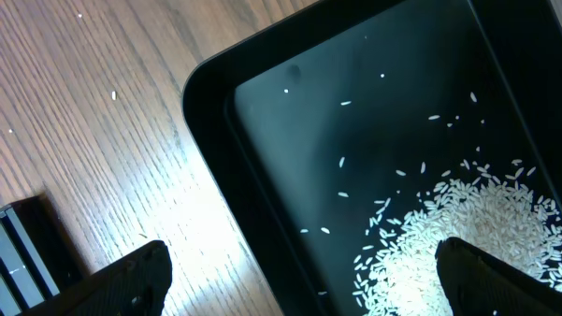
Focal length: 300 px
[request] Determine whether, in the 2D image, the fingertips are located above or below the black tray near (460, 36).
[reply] Below.
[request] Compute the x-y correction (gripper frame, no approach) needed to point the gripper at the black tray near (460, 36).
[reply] 0.096 m right, then 0.053 m up.
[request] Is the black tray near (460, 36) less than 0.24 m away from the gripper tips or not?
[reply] Yes.
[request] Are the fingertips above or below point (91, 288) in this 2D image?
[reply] Above.
